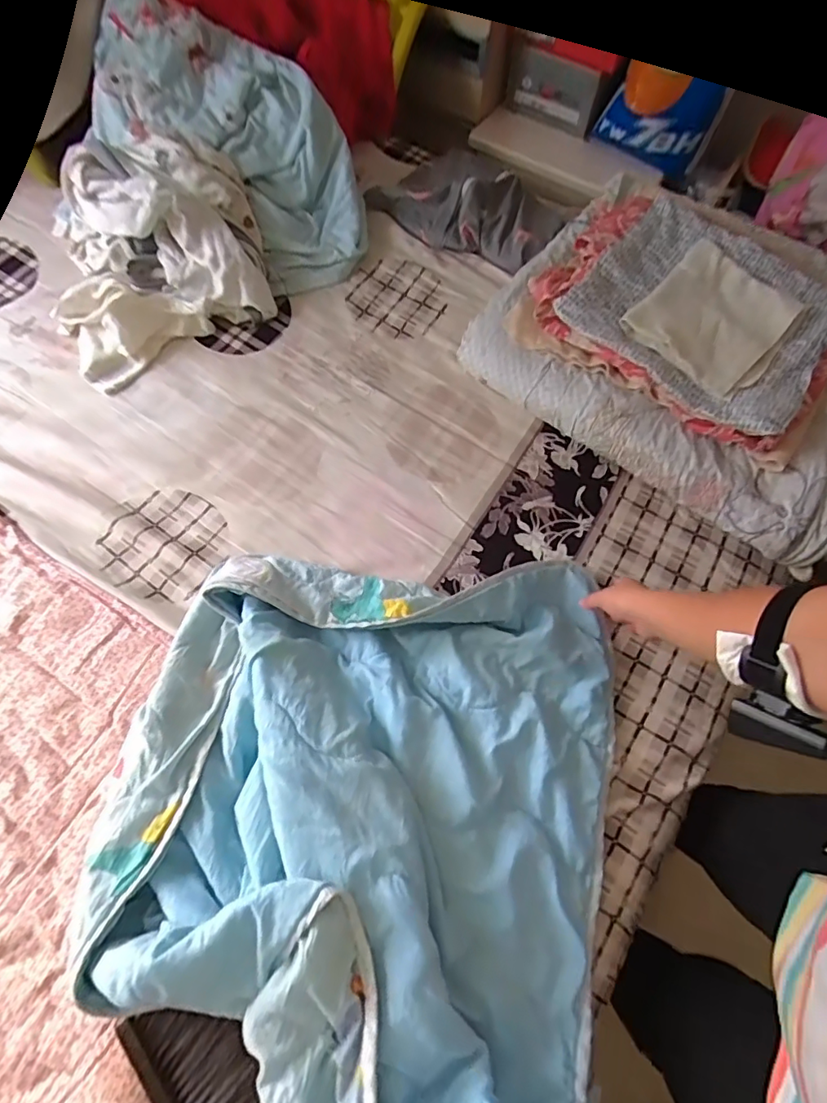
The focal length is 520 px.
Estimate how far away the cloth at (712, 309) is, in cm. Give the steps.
Edge pixels: (657, 285), (766, 367)
Physical size ≈ 20.4 cm
Apparent size = √((766 − 657)² + (367 − 285)²) = 136 px
Distance from the camera = focal length × physical size / apparent size = 520 × 20.4 / 136 = 78.0 cm
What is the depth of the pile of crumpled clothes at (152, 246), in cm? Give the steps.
Edge pixels: (101, 142), (101, 392)
Physical size ≈ 41.6 cm
Apparent size = 392 − 142 = 250 px
Distance from the camera = focal length × physical size / apparent size = 520 × 41.6 / 250 = 86.5 cm
